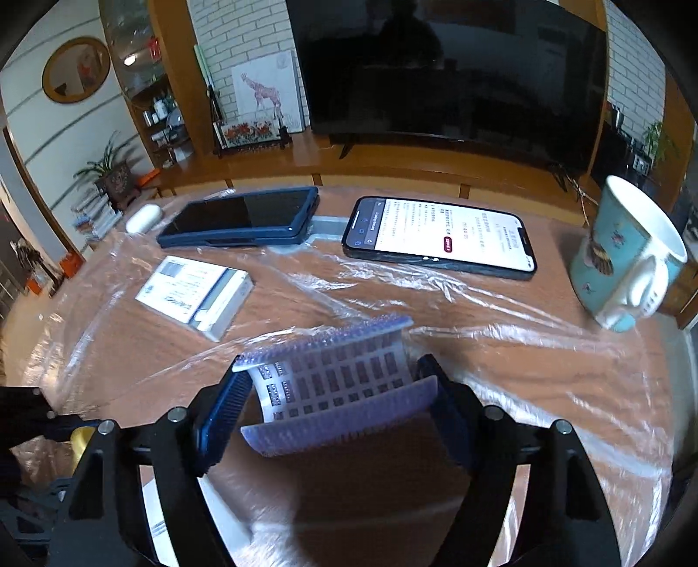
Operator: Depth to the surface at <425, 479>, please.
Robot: Roughly 9.6cm from the viewpoint.
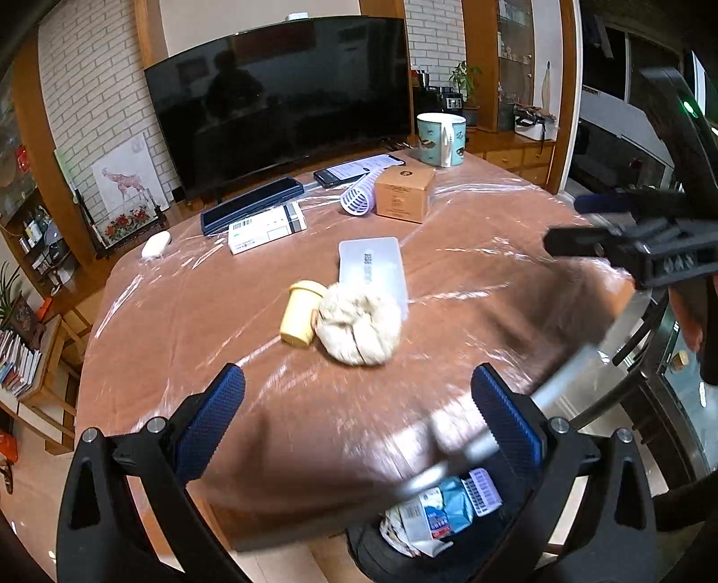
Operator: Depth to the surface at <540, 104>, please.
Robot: Roughly 150.9cm from the viewpoint.
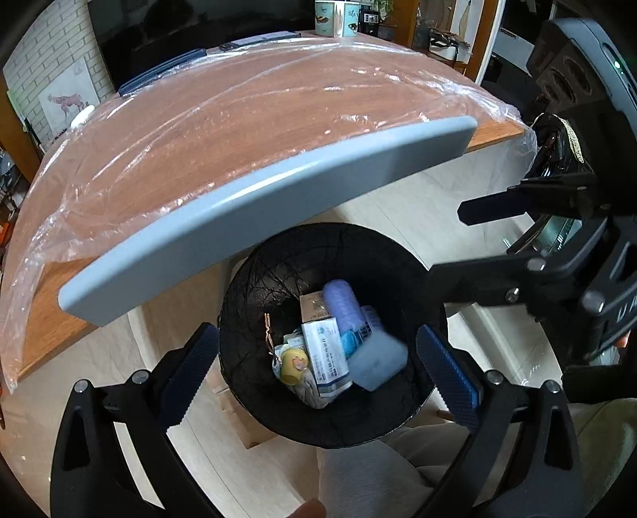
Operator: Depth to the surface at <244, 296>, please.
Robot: Roughly 26.5cm from the viewpoint.
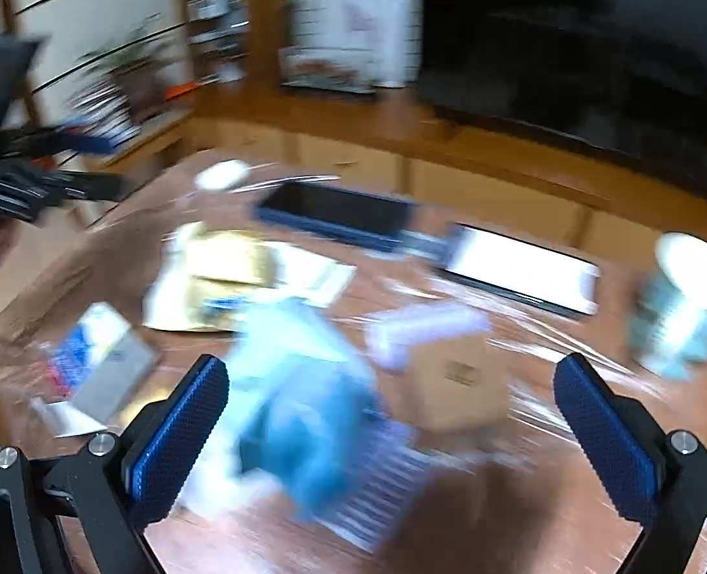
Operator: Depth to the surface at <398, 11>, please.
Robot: Roughly 130.3cm from the viewpoint.
